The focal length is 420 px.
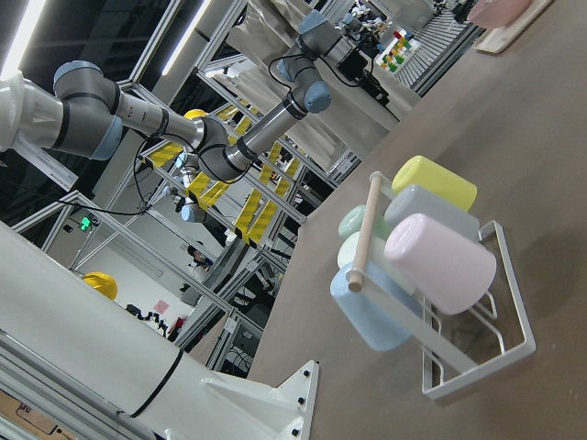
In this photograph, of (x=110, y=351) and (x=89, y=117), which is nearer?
(x=110, y=351)

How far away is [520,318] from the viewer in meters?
0.420

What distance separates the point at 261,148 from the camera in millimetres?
1221

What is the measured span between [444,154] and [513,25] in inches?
19.60

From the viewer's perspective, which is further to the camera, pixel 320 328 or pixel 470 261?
pixel 320 328

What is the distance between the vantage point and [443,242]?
1.278ft

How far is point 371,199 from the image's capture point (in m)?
0.533

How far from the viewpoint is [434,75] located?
209.3 centimetres

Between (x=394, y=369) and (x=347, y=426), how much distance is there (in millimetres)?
101

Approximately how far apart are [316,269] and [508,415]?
32.54 inches

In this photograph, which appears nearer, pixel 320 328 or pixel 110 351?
pixel 110 351

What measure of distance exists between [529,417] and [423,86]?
201.0cm

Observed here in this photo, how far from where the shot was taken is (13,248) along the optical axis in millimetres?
644

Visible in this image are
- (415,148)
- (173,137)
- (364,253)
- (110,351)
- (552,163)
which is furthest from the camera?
(173,137)

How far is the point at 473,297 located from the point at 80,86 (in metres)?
0.995

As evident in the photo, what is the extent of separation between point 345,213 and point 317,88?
433mm

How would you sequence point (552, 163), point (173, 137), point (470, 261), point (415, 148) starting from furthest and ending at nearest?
point (173, 137) → point (415, 148) → point (552, 163) → point (470, 261)

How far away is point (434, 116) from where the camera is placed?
4.060 ft

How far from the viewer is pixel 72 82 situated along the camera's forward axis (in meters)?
1.016

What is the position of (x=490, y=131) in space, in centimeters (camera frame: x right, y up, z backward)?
(38.1, 17.0, -82.7)

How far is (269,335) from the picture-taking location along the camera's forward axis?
45.76 inches

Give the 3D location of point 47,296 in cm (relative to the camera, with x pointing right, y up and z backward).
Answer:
(-37.0, -11.7, -63.3)

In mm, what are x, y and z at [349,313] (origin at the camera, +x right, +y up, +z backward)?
(58, -100, -447)
